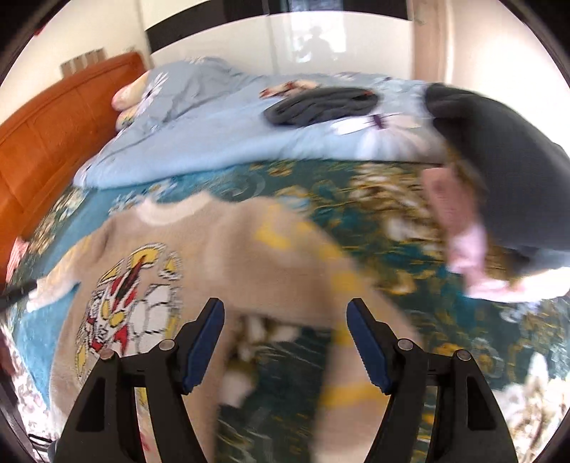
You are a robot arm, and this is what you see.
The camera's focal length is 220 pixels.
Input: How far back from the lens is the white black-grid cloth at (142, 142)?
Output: I don't see any white black-grid cloth in this image.
